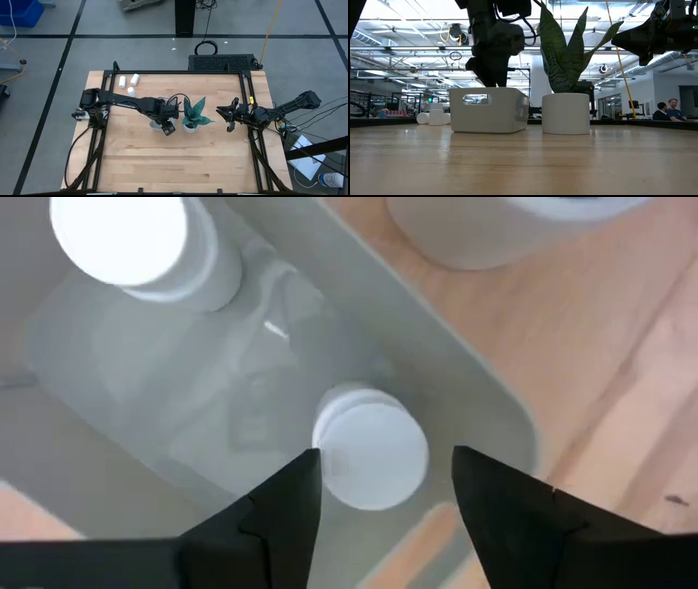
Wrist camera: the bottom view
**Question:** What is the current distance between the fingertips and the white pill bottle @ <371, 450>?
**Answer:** Around 0.5 centimetres

